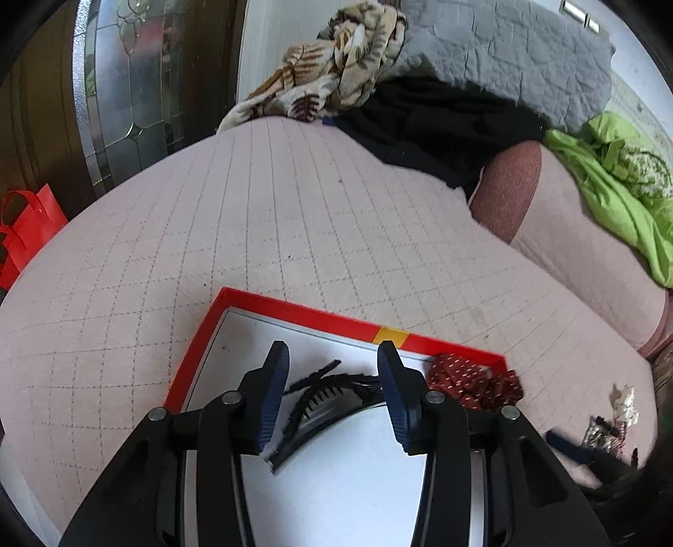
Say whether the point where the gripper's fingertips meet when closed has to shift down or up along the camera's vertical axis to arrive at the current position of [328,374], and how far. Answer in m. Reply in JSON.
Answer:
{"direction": "down", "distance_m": 0.036}

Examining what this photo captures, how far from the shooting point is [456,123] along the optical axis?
406 mm

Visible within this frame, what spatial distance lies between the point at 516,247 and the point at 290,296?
0.462 metres

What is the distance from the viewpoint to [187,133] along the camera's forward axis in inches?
26.18

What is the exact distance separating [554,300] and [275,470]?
19.01 inches

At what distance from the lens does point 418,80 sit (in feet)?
1.370

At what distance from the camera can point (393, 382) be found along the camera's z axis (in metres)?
0.087

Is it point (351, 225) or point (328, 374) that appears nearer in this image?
point (328, 374)

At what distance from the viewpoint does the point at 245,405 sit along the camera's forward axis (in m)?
0.076

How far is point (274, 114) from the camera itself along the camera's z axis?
51.8 centimetres

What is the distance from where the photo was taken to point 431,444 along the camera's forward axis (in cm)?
6.1

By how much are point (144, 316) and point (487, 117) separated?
626 millimetres

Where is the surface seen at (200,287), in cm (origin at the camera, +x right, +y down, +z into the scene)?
(-12.5, 0.5, 21.9)

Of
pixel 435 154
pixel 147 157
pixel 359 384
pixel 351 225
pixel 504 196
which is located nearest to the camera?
pixel 359 384

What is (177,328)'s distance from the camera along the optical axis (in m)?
0.188

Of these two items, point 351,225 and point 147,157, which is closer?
point 351,225

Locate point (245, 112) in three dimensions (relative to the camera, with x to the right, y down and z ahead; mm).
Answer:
(-217, -413, 509)

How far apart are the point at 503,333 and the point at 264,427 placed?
0.297m

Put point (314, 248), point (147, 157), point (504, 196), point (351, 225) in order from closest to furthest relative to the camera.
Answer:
point (314, 248) → point (351, 225) → point (504, 196) → point (147, 157)

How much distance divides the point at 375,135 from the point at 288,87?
238 mm

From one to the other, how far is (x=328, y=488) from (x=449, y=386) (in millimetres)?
121

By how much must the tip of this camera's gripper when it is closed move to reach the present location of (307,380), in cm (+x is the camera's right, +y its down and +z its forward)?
(-2.0, 3.9, 5.2)

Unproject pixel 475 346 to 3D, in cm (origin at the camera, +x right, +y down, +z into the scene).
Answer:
(15.0, 6.9, 24.2)

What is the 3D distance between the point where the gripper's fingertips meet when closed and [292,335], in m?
0.084

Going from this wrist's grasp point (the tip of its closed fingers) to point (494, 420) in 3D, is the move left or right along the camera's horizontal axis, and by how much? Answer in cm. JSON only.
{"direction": "right", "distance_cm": 5.2}

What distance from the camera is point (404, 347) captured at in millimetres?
209

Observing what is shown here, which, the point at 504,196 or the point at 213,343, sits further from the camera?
the point at 504,196
